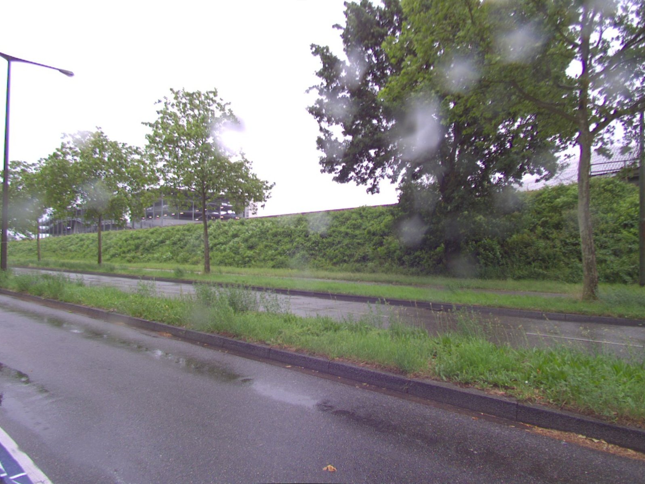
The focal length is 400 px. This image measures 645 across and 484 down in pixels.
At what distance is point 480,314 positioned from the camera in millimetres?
11360

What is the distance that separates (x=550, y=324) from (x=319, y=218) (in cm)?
2973

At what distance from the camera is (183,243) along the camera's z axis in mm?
49198

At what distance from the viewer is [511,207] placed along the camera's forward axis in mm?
20456

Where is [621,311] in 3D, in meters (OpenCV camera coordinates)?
(7.07, 1.60, 9.89)

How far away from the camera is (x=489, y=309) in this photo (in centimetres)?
1133

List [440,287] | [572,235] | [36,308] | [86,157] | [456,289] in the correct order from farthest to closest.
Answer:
[86,157] > [572,235] > [440,287] > [456,289] > [36,308]

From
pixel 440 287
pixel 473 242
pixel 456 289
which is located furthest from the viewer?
pixel 473 242

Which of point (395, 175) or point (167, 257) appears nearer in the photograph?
point (395, 175)

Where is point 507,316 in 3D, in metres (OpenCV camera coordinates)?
(4.88, 1.90, 10.89)

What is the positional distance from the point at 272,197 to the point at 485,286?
13.8m

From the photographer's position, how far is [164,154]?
2344cm

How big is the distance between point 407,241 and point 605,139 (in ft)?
46.2

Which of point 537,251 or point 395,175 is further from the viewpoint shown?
point 537,251

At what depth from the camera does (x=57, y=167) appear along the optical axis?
100 feet

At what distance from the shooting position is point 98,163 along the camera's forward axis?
97.6ft

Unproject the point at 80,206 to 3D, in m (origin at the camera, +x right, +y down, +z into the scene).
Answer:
(-21.35, -3.03, 34.50)

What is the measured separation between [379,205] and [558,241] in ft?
52.1

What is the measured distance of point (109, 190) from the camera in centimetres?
3126

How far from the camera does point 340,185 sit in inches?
1038

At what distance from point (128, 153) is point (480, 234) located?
28854 mm

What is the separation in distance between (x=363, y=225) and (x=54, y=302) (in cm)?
2717

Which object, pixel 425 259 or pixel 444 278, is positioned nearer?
pixel 444 278
